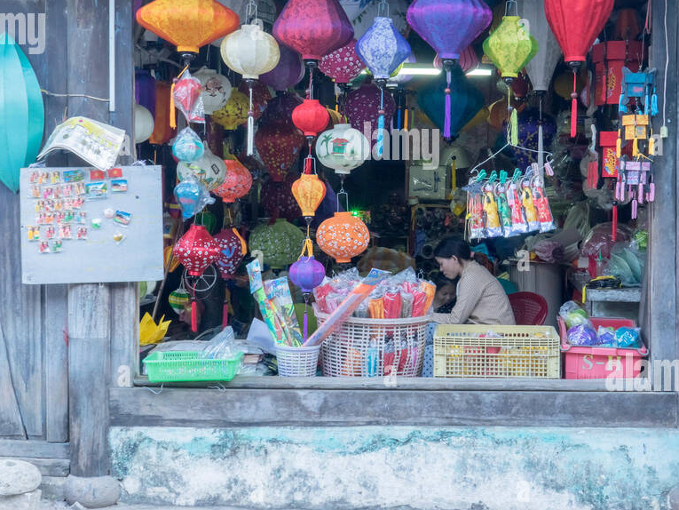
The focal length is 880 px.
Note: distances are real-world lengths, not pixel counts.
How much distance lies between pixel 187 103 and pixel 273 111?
168 centimetres

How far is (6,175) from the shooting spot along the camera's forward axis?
18.7 feet

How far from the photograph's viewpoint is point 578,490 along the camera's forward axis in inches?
215

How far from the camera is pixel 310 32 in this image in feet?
17.6

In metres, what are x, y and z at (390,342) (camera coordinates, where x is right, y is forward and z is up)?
(0.33, 5.79, -0.56)

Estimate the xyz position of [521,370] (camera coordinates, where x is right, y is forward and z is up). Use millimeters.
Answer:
(1179, 5733, -741)

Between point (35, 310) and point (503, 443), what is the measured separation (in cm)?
312

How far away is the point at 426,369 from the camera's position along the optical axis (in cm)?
597

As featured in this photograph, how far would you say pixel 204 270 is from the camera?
23.1 ft

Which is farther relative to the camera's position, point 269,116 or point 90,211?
point 269,116

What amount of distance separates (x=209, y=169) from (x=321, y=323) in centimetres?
153

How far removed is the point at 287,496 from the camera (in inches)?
223

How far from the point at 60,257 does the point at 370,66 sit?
2.30 meters

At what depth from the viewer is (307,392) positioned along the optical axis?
5674 mm

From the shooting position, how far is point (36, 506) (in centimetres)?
564

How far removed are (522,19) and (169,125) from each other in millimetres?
2781

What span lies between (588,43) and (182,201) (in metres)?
2.98

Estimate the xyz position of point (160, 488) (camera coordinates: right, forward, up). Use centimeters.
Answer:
(-112, 575, -145)

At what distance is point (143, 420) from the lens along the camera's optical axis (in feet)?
18.9

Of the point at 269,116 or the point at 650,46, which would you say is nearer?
the point at 650,46

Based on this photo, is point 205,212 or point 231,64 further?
point 205,212
